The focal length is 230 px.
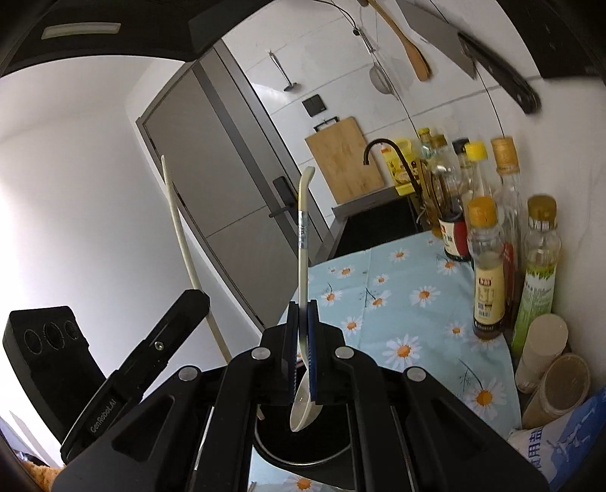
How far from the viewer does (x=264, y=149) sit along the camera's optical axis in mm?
1133

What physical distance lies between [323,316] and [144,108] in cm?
178.4

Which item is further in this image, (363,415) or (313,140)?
(313,140)

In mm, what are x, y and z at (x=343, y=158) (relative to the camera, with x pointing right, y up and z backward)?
(200, 432, -1005)

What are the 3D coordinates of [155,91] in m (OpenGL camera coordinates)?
(-0.984, 1.084, -1.065)

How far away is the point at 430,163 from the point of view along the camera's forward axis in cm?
38.5

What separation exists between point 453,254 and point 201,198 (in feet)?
4.751

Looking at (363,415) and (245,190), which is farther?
(245,190)

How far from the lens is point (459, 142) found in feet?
0.885

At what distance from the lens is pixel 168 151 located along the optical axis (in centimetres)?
130.7

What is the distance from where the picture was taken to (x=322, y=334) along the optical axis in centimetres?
9.6

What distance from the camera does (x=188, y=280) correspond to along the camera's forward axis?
1.492 metres

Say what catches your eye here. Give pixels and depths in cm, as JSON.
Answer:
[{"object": "daisy-print cloth", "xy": [397, 288], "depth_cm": 45.8}, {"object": "white ceramic spoon", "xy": [303, 265], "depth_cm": 14.2}]

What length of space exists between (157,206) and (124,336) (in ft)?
2.985

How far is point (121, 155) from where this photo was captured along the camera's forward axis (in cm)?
117.1

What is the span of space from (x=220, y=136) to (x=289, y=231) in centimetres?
69.8

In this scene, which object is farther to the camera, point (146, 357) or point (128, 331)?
point (128, 331)

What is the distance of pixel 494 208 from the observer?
0.176m
